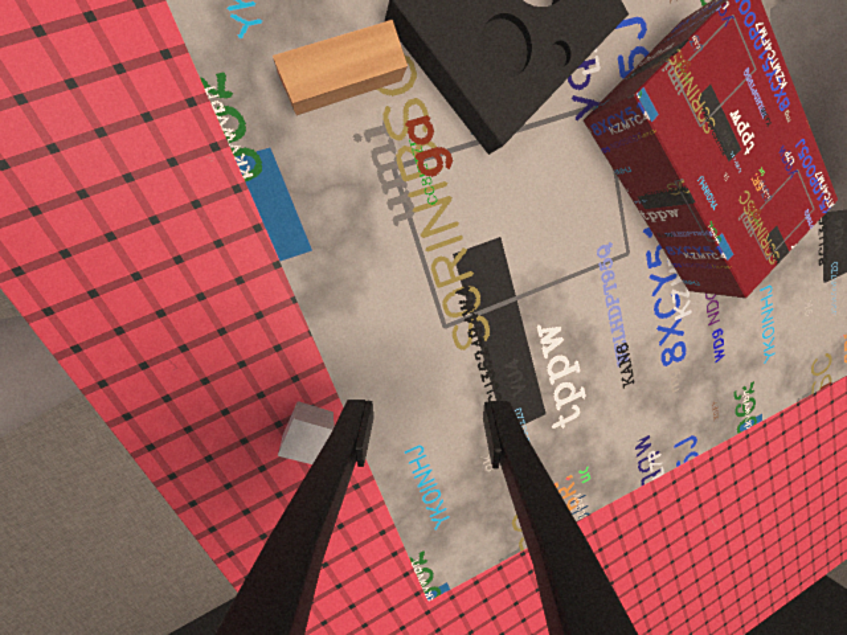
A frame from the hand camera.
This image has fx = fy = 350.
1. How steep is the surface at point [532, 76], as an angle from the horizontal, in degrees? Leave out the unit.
1
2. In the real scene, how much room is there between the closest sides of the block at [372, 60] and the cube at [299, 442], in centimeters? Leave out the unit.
15
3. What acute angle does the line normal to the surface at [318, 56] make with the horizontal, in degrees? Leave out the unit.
90
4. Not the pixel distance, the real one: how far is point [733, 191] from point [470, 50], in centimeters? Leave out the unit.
17
